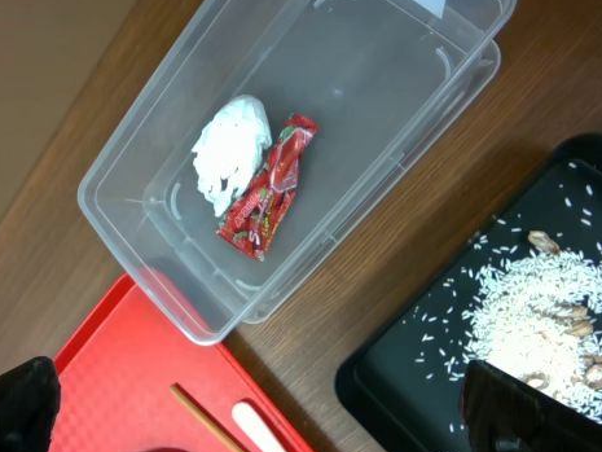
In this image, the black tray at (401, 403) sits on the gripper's right.
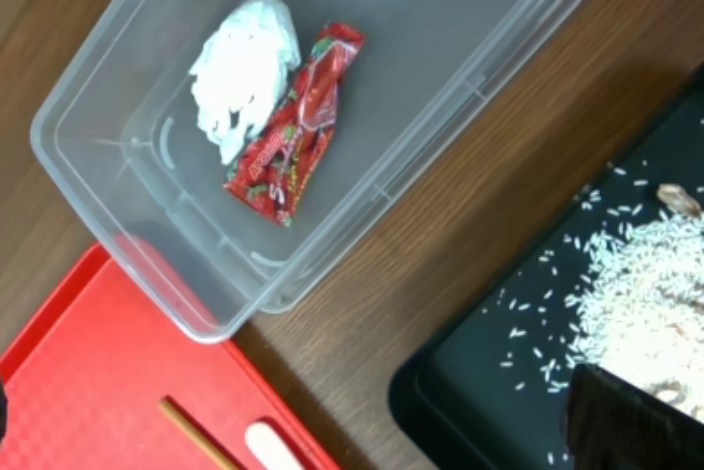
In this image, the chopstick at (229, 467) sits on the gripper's left.
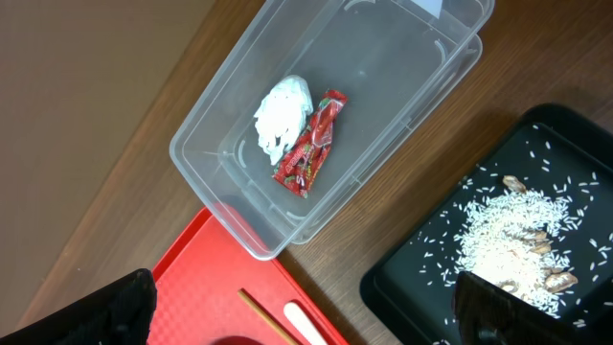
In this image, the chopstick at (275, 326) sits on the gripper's left.
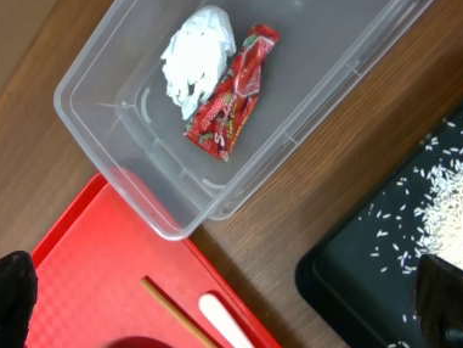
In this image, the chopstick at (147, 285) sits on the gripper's left.
